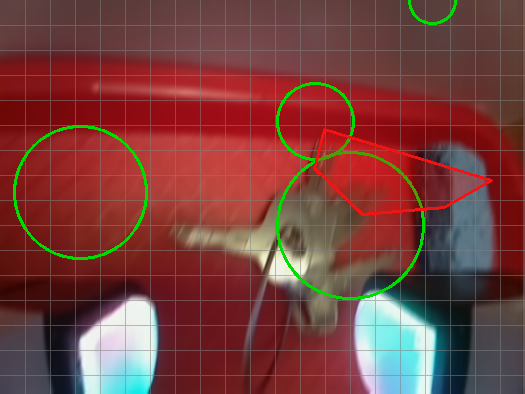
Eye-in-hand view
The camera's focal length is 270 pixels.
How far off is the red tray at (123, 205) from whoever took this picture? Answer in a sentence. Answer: The camera is separated from the red tray at (123, 205) by 10.0 cm.
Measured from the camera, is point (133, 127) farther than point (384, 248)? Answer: no
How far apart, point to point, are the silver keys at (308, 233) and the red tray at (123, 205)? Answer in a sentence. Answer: Measured in 3D, the distance from the silver keys at (308, 233) to the red tray at (123, 205) is 7.4 cm.
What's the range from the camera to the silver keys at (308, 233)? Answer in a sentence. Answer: From where the picture was taken, the silver keys at (308, 233) is about 11.4 cm away.
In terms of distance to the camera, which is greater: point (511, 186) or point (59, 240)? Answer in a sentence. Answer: Between point (511, 186) and point (59, 240), the greater distance from the camera belongs to point (511, 186).
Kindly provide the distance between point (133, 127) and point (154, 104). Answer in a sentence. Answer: Between point (133, 127) and point (154, 104), the distance is 1.4 cm.
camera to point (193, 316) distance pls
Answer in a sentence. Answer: Looking through the camera, point (193, 316) is about 10.1 cm away.
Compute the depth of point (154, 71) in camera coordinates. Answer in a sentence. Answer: The range from the camera to point (154, 71) is 9.5 cm.
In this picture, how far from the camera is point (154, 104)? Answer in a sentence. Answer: The camera sees point (154, 104) at a depth of 9.7 cm.
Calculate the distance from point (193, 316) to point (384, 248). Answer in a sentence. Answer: Between point (193, 316) and point (384, 248), the distance is 9.2 cm.
